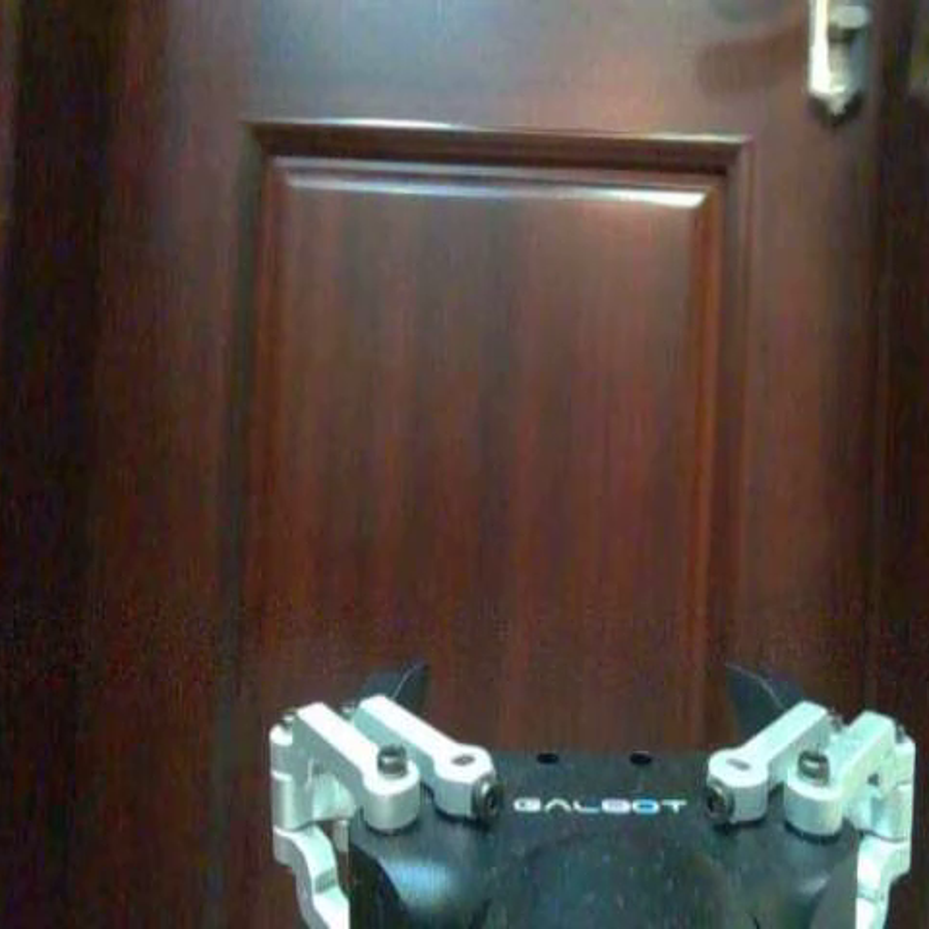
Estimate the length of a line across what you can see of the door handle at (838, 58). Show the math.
True size ~ 4.7 cm
Opposite edges: (810, 58), (868, 60)
Apparent size = sqrt((868 - 810)**2 + (60 - 58)**2) = 58 px
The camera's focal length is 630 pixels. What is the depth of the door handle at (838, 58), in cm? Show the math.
Distance = focal length * true size / apparent size = 630 * 4.7 / 58 = 51.1 cm
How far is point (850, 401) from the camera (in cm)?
52.8
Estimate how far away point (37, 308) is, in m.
0.483
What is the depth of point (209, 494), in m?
0.543
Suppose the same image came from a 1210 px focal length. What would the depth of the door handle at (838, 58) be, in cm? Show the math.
Distance = focal length * true size / apparent size = 1210 * 4.7 / 58 = 98.1 cm
